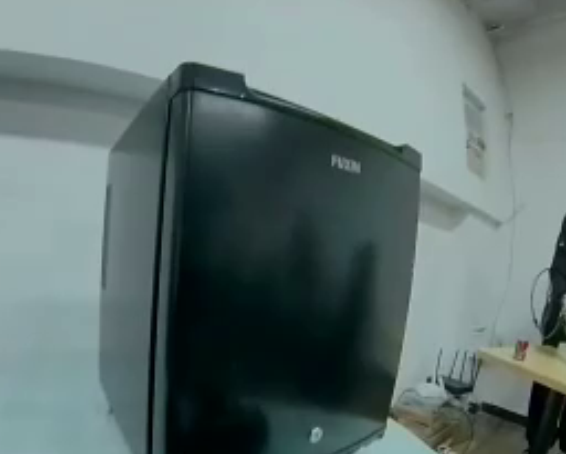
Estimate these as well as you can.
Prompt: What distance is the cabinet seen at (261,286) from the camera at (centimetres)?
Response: 33.0 centimeters

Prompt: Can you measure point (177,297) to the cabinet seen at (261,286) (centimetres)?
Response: 8.8 centimeters

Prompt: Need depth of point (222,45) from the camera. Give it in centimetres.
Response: 88.6 centimeters

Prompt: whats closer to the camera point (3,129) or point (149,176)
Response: point (149,176)

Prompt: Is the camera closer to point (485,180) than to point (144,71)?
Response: no

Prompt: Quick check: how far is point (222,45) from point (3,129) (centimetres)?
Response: 61.0 centimeters

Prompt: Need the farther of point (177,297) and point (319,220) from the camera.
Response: point (319,220)

